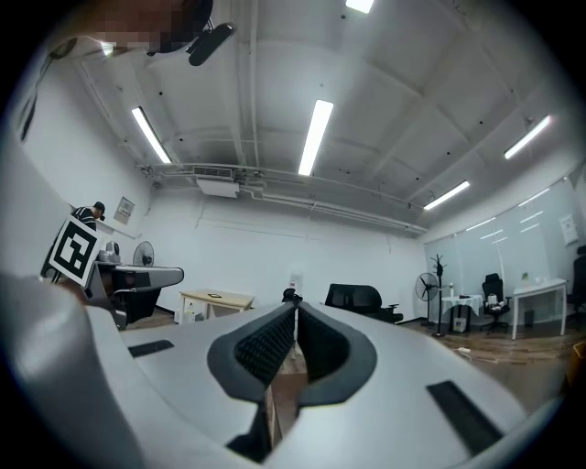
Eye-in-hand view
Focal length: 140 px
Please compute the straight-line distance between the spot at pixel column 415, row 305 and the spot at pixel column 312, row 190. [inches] approximately 170.9 in
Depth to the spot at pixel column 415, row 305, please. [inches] approximately 117.4 in
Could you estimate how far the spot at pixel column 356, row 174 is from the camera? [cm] approximately 311.4 cm
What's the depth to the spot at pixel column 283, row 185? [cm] approximately 317.4 cm
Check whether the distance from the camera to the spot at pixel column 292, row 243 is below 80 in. nope
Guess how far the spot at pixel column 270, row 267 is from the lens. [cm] approximately 277.7 cm
